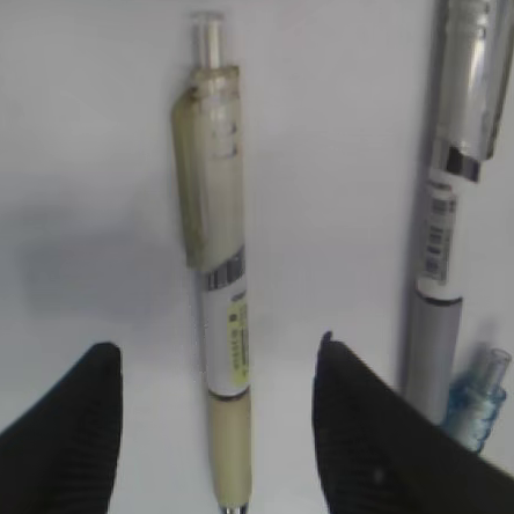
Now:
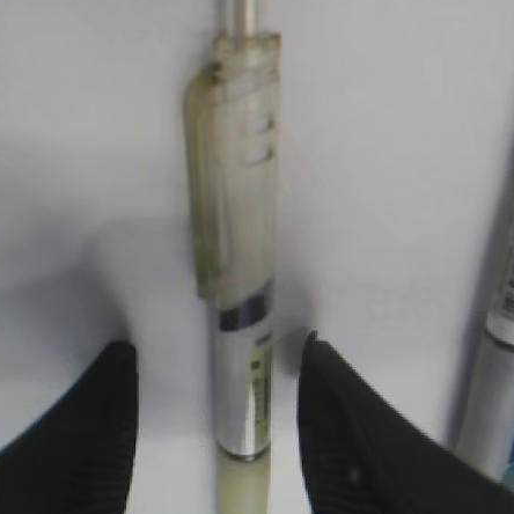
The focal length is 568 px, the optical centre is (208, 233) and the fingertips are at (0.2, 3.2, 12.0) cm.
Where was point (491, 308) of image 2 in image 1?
[418, 271]
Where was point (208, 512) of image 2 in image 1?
[201, 440]
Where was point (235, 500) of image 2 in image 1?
[223, 436]
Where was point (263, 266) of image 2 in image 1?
[234, 237]
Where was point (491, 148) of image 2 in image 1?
[403, 145]
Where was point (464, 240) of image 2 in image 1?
[391, 217]
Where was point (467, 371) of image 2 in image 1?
[407, 327]
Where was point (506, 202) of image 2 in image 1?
[420, 186]
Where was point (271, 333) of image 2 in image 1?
[244, 292]
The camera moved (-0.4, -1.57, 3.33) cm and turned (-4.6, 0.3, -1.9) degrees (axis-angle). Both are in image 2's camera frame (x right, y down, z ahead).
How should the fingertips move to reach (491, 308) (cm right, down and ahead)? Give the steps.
Same point in image 1: (418, 271)
Lens distortion: small
With the camera's turn undone = (418, 271) rotated by (4.6, -0.3, 1.9) degrees = (413, 232)
Parallax in x = 413 - 491 = -78 px
Pixels from centre = 413 - 208 = 205 px
Depth = (focal length * move right - pixels from centre * move ahead) / parallax = (568 * (-0.4) - 205 * 3.33) / (-78) = (-227.2 - 682.65) / (-78) = -909.85 / (-78) = 11.7 cm
Right of the camera = (x - centre x) * depth / focal length = (491 - 208) * 11.7 / 568 = 5.8 cm
Down from the camera = (y - centre y) * depth / focal length = (308 - 233) * 11.7 / 568 = 1.5 cm
Offset = (right, down, depth) - fingertips = (5.8, 1.5, 11.7) - (0.2, 3.2, 12.0) = (5.6, -1.7, -0.3) cm
Would the fingertips close on that exact spot? no
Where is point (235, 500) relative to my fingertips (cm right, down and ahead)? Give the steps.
Same point in image 1: (223, 436)
Lens distortion: small
With the camera's turn undone = (223, 436) rotated by (4.6, -0.3, 1.9) degrees = (214, 386)
Parallax in y = 386 - 500 = -114 px
Pixels from centre = 386 - 233 = 153 px
Depth = (focal length * move down - pixels from centre * move ahead) / parallax = (568 * (-1.57) - 153 * 3.33) / (-114) = (-891.76 - 509.49) / (-114) = -1401.25 / (-114) = 12.3 cm
Right of the camera = (x - centre x) * depth / focal length = (235 - 208) * 12.3 / 568 = 0.6 cm
Down from the camera = (y - centre y) * depth / focal length = (500 - 233) * 12.3 / 568 = 5.8 cm
Offset = (right, down, depth) - fingertips = (0.6, 5.8, 12.3) - (0.2, 3.2, 12.0) = (0.4, 2.6, 0.3) cm
Would the fingertips close on that exact spot? no
